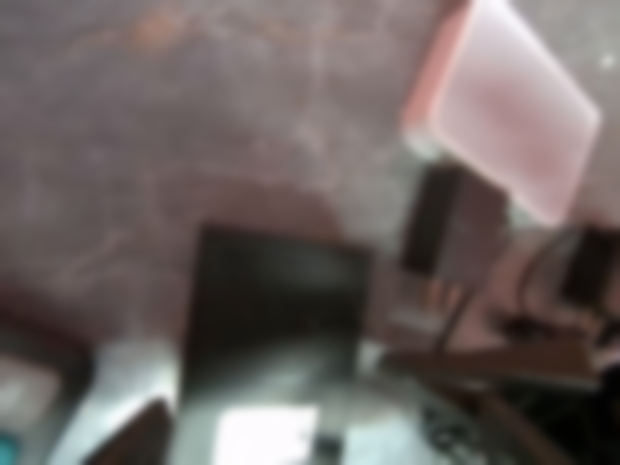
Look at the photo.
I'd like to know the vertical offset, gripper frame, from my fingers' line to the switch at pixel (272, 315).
13 millimetres up.

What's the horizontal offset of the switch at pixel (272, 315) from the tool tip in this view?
18 millimetres left.

